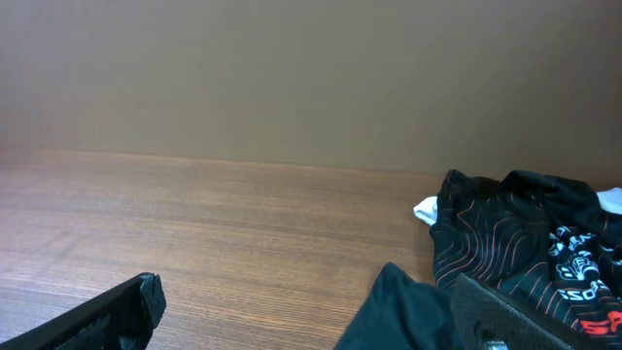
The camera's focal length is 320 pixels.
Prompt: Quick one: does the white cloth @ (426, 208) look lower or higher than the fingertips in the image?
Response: Higher

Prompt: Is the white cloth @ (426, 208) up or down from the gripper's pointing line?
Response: Down

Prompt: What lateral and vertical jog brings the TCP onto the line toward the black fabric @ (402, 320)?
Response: 91 millimeters right, 184 millimeters down

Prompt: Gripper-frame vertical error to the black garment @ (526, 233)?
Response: 136 millimeters down

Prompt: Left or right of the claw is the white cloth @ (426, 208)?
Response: Right

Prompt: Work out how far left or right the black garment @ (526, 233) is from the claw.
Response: 243 millimeters right

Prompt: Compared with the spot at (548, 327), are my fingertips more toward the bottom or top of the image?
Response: Top

